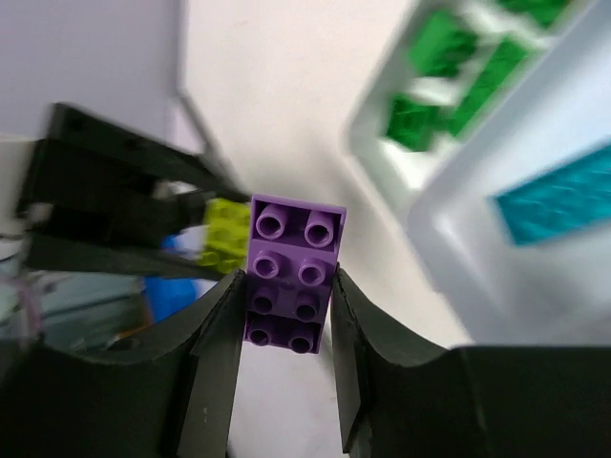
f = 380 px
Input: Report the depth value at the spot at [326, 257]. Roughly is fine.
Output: 134 millimeters
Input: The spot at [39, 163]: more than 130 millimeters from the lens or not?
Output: Yes
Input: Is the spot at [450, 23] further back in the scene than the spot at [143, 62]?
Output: No
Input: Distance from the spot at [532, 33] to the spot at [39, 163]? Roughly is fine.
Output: 281 millimeters
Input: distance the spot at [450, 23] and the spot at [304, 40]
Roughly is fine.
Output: 187 millimeters
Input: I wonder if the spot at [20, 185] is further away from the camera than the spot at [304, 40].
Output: No
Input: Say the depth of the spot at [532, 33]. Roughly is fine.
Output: 192 millimeters
